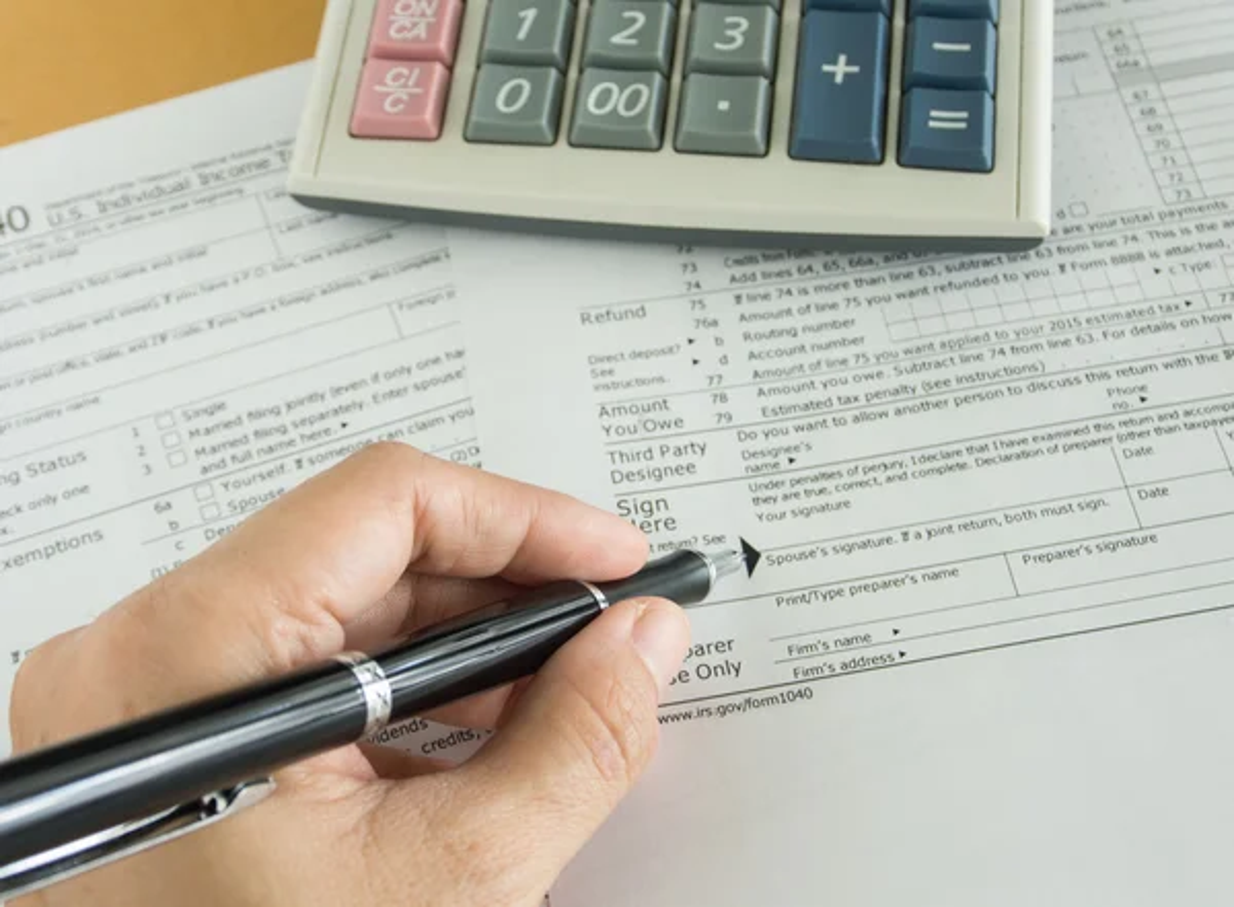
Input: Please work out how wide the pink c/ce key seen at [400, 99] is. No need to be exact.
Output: 2 cm.
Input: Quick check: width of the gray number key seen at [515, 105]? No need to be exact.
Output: 2 cm.
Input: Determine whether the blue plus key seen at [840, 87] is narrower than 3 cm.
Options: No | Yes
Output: Yes
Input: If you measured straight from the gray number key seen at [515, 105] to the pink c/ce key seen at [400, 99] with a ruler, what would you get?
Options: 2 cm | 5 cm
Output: 2 cm
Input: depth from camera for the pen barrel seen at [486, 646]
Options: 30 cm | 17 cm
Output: 30 cm
